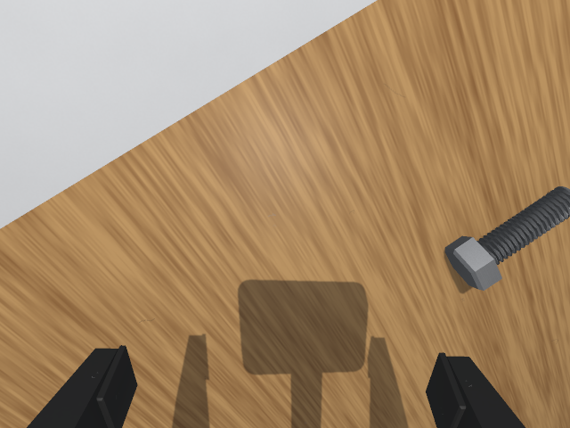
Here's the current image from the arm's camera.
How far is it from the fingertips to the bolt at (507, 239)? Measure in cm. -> 14.9 cm in a straight line.
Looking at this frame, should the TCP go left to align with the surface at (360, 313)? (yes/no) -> No.
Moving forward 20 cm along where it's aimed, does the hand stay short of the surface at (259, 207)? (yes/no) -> No.
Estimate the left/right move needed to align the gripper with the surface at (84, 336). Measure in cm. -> My estimate is 9.4 cm left.
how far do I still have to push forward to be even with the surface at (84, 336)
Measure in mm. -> Roughly 58 mm ahead of the tips.
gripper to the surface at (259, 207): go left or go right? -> Left, that's it.
